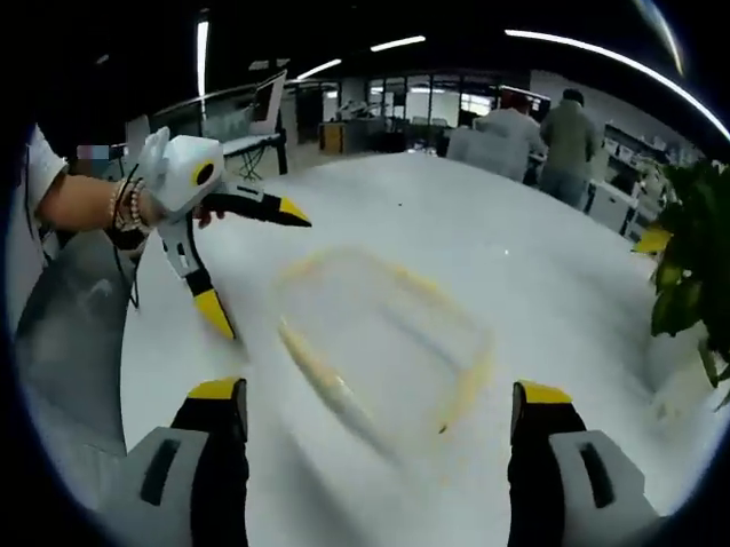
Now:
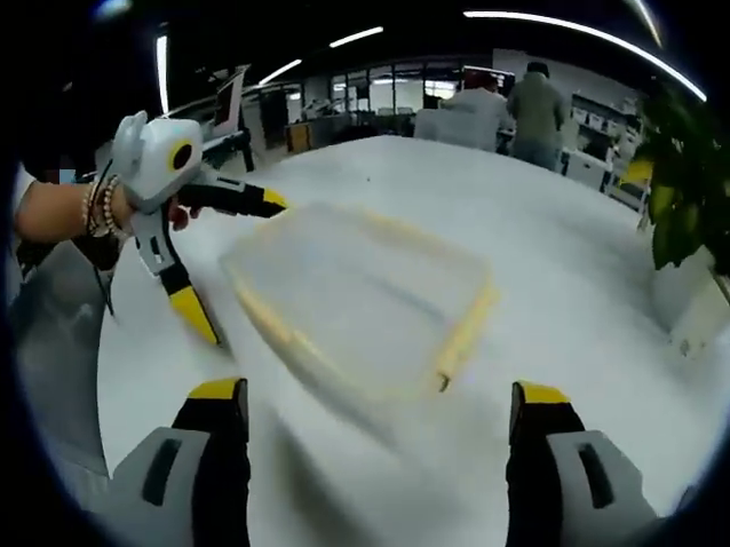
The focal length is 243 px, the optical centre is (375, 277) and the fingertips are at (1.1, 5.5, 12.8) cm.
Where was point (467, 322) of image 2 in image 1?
[470, 379]
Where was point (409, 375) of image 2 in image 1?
[419, 414]
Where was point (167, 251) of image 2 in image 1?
[192, 257]
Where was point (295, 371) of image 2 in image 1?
[322, 394]
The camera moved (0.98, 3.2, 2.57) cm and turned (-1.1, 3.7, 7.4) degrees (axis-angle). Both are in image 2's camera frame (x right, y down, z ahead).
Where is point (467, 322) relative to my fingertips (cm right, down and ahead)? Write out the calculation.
Match in image 1: (470, 379)
Lens distortion: too large to triangulate
Estimated depth ≈ 18.5 cm
Right of the camera ≈ 7.5 cm
Down from the camera ≈ 3.6 cm
Offset = (right, down, depth) − fingertips = (7.5, 3.6, 18.5) − (1.1, 5.5, 12.8) = (6.4, -1.9, 5.7) cm
Is that point where the fingertips would close? no
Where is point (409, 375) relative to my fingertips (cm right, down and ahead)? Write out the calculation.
Match in image 1: (419, 414)
Lens distortion: too large to triangulate
Estimated depth ≈ 15.4 cm
Right of the camera ≈ 2.3 cm
Down from the camera ≈ 6.7 cm
Offset = (right, down, depth) − fingertips = (2.3, 6.7, 15.4) − (1.1, 5.5, 12.8) = (1.2, 1.2, 2.6) cm
Is that point where the fingertips would close? no
